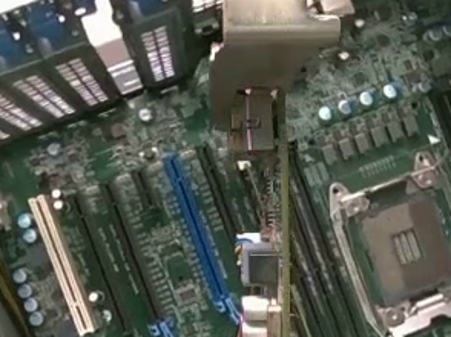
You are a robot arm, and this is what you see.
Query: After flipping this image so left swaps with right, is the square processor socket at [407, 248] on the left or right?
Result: left
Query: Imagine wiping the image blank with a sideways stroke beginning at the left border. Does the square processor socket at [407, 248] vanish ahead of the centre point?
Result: no
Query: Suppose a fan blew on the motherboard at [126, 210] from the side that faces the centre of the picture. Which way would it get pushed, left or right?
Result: left
